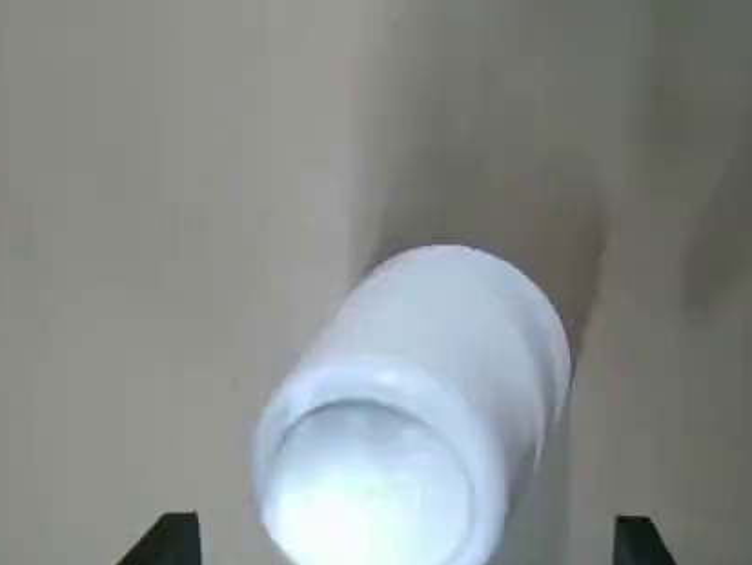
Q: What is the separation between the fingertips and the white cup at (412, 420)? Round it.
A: Approx. 3 cm.
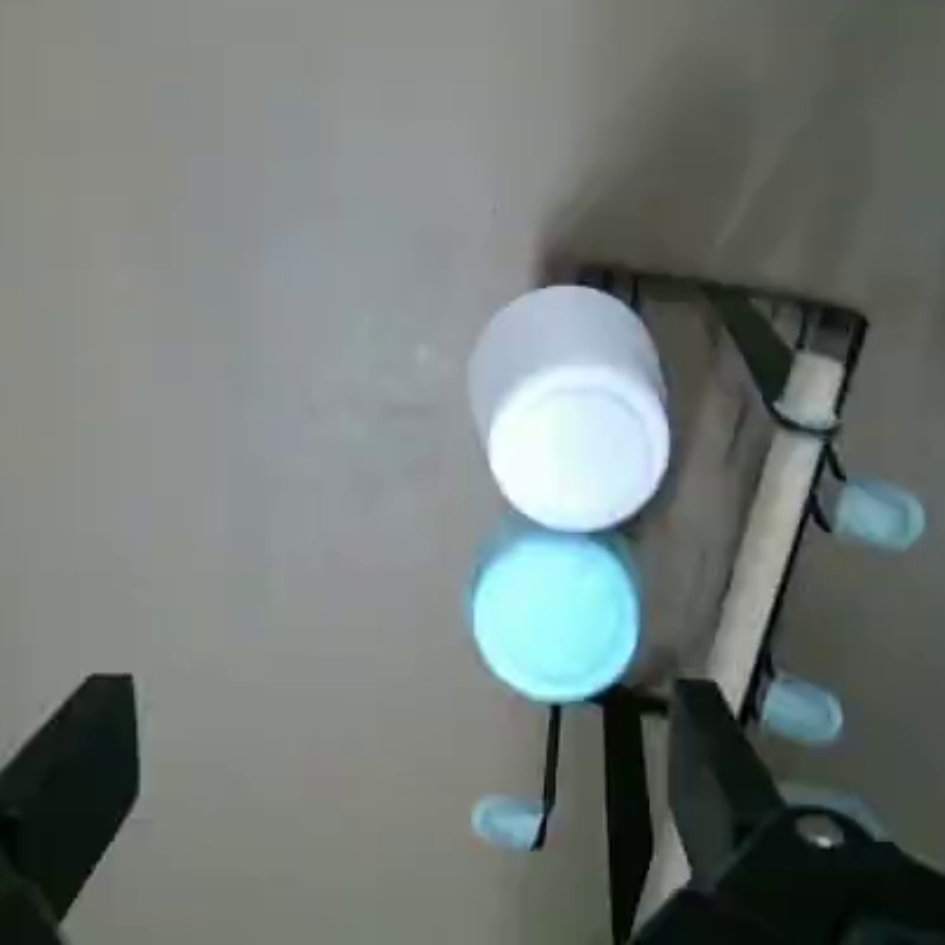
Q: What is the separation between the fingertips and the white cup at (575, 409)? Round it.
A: Approx. 14 cm.
